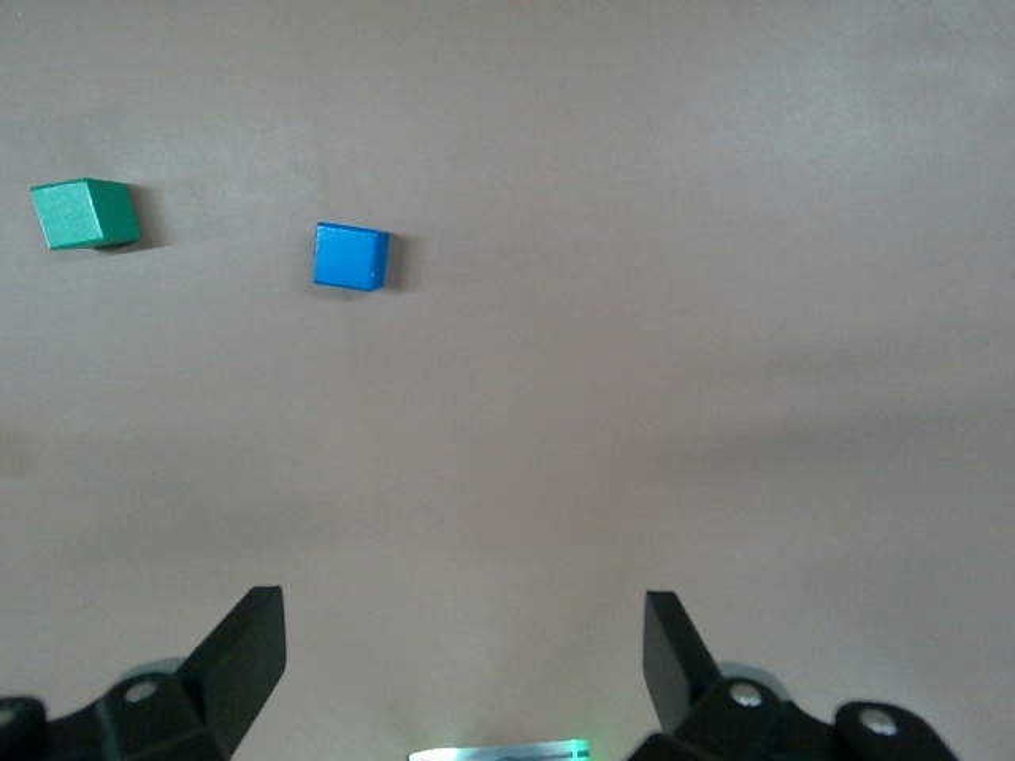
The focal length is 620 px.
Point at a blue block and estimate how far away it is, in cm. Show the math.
Position in the image: (351, 260)
Edges: (315, 252), (386, 262)
Span in pixels = sqrt((386 - 315)^2 + (262 - 252)^2) = 72 px
Real span ≈ 5.7 cm
Depth = focal length * real span / span in pixels = 620 * 5.7 / 72 = 49.1 cm
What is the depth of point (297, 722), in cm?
65.2
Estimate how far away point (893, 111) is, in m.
0.505
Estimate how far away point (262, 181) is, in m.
0.527
